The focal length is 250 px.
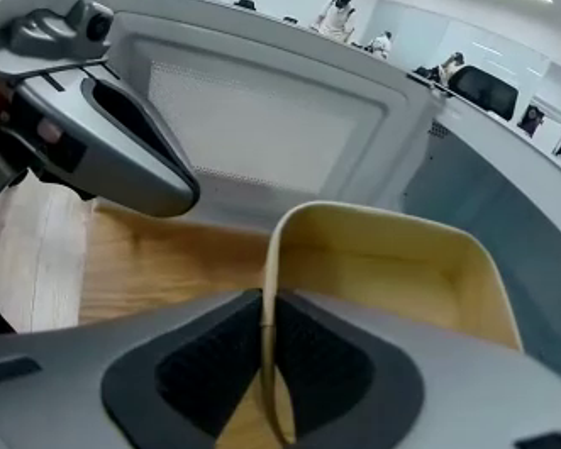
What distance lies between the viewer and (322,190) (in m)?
0.316

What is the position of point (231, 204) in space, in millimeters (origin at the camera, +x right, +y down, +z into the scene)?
(-61, -25, 317)

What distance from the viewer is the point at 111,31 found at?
144 millimetres

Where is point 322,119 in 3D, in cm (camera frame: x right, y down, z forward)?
(4.4, -10.5, 24.0)

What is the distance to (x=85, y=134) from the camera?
8.5 centimetres

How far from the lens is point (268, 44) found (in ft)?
0.571

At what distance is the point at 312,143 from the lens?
0.866 feet

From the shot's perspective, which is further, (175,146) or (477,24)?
(477,24)

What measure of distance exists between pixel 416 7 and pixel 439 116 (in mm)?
6079

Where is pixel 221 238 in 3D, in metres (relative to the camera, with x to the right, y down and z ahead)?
(-0.075, 0.018, 0.322)

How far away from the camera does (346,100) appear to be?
224 mm

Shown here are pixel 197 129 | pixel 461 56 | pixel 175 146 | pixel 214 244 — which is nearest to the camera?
pixel 175 146

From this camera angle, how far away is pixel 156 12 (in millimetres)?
141

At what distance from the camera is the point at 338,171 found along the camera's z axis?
0.970 feet

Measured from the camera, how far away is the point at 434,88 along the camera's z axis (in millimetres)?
216

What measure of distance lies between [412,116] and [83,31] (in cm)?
28.9

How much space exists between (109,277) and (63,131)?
211 millimetres

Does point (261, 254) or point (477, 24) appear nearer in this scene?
point (261, 254)

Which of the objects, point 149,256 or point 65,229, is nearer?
point 149,256

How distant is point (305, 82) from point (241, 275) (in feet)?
0.727

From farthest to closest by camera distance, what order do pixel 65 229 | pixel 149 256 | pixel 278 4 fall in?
1. pixel 278 4
2. pixel 65 229
3. pixel 149 256

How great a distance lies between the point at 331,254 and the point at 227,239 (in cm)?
19.5

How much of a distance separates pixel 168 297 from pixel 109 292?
6.2 centimetres
